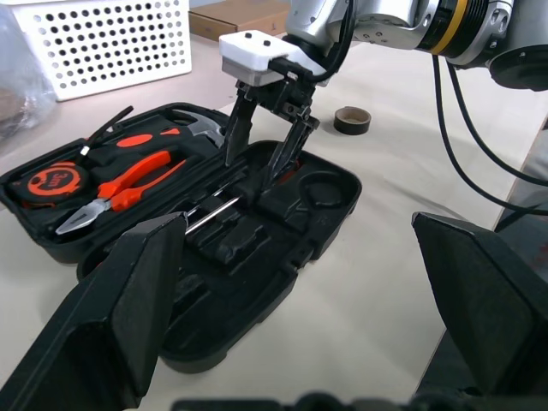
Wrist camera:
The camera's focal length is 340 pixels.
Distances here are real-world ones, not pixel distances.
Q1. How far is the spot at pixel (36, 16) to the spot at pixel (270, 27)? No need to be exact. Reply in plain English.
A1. The distance is about 464 mm.

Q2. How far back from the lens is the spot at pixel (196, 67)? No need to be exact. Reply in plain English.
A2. About 598 mm.

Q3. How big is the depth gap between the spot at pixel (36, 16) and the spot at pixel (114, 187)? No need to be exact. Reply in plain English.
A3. 111 mm more distance.

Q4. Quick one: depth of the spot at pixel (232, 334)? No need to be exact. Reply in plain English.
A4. Maybe 214 mm.

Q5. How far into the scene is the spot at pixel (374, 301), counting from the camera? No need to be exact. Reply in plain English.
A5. The spot at pixel (374, 301) sits about 262 mm away.

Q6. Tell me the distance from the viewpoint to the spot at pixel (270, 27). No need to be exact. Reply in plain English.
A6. Approximately 743 mm.

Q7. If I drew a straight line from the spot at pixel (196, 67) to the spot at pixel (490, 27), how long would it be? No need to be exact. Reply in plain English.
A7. Roughly 468 mm in a straight line.

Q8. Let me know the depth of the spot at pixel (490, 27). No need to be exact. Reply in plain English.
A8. 260 mm or so.

